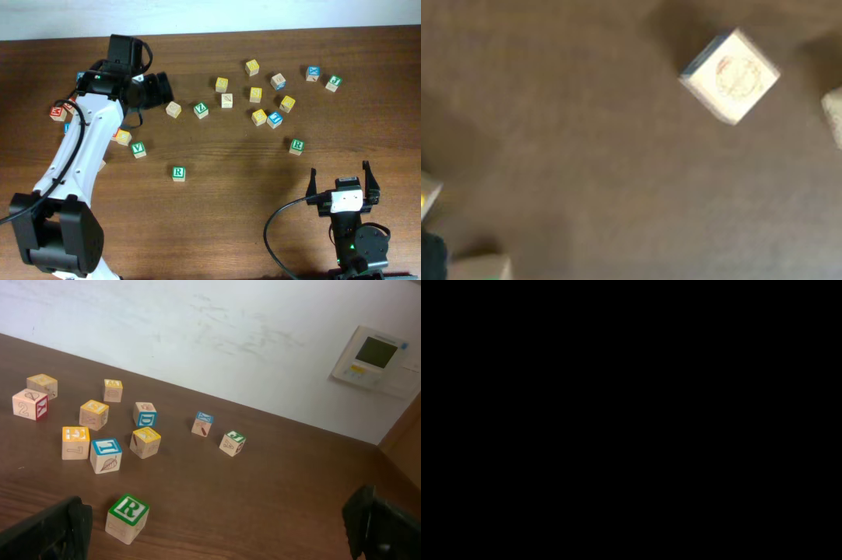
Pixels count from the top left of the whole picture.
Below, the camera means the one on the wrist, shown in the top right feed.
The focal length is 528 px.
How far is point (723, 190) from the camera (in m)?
0.270
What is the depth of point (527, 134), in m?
0.249
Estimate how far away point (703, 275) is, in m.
0.267
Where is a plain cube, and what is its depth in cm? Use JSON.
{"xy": [729, 76], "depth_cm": 23.9}
